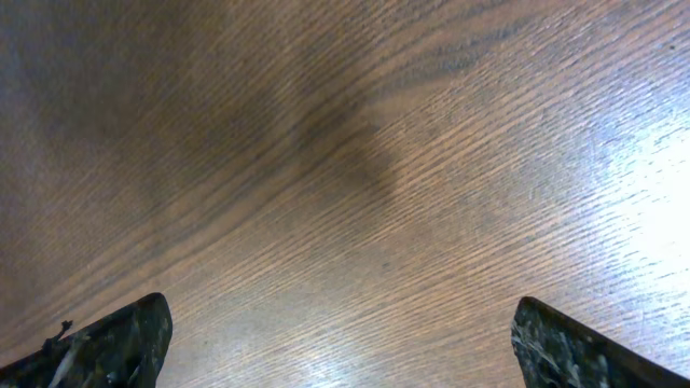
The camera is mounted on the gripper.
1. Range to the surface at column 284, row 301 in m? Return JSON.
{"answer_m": 0.185}
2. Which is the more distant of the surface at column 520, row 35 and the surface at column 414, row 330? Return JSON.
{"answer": "surface at column 414, row 330"}
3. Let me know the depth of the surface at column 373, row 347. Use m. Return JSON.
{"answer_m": 0.181}
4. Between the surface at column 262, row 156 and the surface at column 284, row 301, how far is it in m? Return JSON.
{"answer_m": 0.078}
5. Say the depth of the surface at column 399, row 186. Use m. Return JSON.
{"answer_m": 0.150}
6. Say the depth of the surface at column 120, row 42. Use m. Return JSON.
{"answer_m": 0.161}
